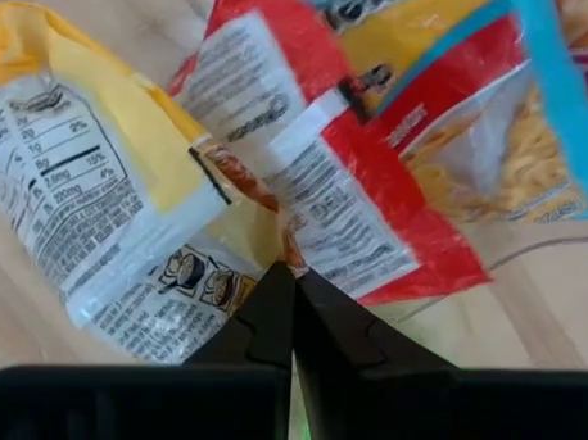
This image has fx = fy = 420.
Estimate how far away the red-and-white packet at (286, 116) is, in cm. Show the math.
True size ≈ 10.4 cm
Endpoints: (213, 9), (409, 298)
Size in the image = sqrt((409 - 213)^2 + (298 - 9)^2) = 349 px
Distance from the camera = focal length * true size / size in the image = 420 * 10.4 / 349 = 12.5 cm
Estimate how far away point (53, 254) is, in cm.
11.3
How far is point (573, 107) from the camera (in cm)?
12.5
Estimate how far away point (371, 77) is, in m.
0.133
